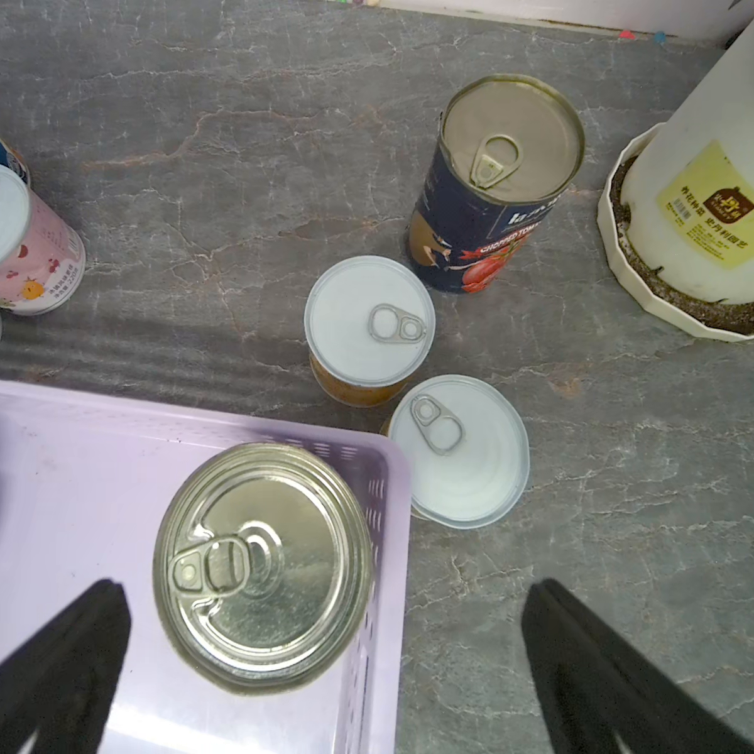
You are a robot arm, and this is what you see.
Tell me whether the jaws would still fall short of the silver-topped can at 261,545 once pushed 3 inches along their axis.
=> no
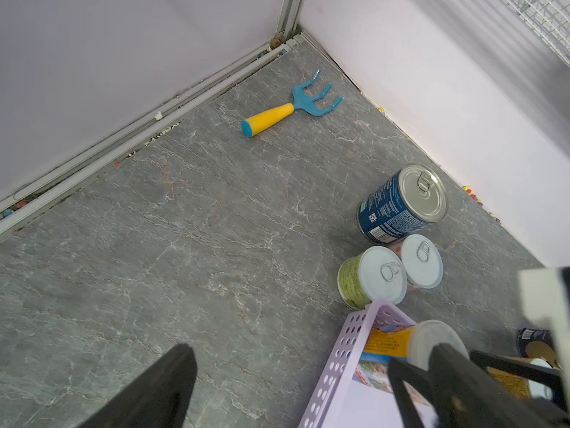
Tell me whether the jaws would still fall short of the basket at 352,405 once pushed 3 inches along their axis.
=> yes
